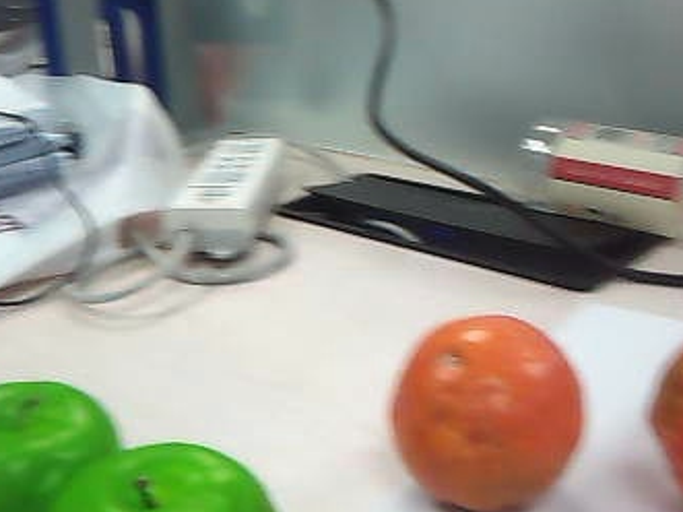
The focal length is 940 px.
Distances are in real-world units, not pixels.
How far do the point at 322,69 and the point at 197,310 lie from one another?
0.349 m

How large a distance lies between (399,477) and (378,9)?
0.478 metres

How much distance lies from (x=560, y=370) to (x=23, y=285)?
38.4 centimetres

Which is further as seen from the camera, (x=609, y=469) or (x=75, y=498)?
(x=609, y=469)

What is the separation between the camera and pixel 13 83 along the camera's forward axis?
2.691 ft

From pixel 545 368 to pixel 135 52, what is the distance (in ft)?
2.100

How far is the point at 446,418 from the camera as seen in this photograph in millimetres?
356

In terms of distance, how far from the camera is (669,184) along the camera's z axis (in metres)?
0.604

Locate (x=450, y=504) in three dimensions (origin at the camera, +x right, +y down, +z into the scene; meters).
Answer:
(0.045, 0.103, 0.391)

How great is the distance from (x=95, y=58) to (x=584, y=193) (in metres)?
0.465

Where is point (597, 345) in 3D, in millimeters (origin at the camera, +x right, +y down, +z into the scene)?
(134, 48, 511)

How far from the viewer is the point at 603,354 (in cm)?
50.1

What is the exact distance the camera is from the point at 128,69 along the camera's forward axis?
2.914 ft

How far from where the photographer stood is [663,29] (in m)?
0.646

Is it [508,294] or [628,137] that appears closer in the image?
[508,294]

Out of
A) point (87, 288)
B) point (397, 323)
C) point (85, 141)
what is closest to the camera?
point (397, 323)

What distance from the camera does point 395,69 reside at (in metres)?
0.797

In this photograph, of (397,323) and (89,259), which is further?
(89,259)

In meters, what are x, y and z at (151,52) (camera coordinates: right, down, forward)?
(-0.183, -0.196, 0.899)

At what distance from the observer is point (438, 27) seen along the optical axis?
757 mm

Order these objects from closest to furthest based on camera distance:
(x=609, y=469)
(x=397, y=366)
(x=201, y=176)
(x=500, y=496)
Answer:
1. (x=500, y=496)
2. (x=609, y=469)
3. (x=397, y=366)
4. (x=201, y=176)

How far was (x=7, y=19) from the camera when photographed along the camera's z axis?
994mm

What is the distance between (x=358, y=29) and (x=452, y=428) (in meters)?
0.521
